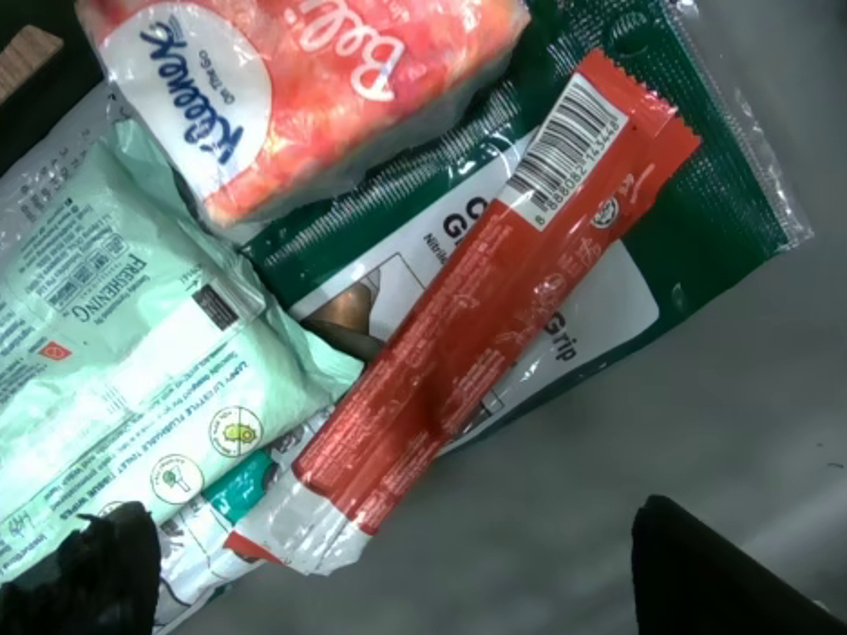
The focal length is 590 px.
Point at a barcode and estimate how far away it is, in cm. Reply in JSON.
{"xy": [583, 125], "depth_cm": 12.8}
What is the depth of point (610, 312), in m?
0.153
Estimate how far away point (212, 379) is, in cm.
14.1
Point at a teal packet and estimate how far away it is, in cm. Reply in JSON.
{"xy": [350, 255], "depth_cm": 14.7}
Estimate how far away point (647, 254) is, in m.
0.149
